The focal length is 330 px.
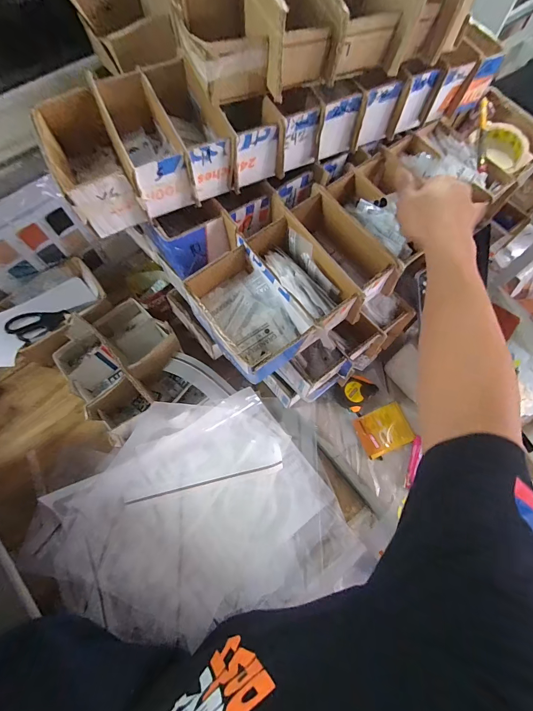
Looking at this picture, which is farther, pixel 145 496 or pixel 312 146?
pixel 145 496

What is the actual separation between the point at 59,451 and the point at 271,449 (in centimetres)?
44.7

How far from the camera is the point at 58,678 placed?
49.2 cm

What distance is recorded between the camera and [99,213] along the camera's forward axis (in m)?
0.42

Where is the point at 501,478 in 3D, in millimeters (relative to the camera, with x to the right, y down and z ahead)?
(184, 97, 249)

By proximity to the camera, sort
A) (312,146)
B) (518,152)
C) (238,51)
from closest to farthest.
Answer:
(238,51), (312,146), (518,152)

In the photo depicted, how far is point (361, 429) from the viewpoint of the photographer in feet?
2.23

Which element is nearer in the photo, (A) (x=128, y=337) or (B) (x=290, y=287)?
(B) (x=290, y=287)

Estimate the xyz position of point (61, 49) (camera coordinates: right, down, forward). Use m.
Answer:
(-0.339, -0.501, 0.602)

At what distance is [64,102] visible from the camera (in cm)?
44.8

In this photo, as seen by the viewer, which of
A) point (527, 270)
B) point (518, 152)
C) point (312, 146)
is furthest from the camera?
point (527, 270)

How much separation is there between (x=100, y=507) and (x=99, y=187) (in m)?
0.56

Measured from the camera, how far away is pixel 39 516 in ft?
2.13

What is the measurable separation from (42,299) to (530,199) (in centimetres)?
104.2

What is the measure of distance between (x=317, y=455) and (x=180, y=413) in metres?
0.29

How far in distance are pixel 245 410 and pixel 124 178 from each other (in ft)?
1.43

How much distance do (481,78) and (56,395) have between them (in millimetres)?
947

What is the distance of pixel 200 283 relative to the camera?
461 mm

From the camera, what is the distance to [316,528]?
2.063ft

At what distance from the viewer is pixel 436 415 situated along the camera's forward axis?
0.32 m

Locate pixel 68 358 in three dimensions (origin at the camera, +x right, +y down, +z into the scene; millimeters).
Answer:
(-435, 14, 746)

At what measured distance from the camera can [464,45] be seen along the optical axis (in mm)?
476

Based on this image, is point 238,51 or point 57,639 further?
point 57,639
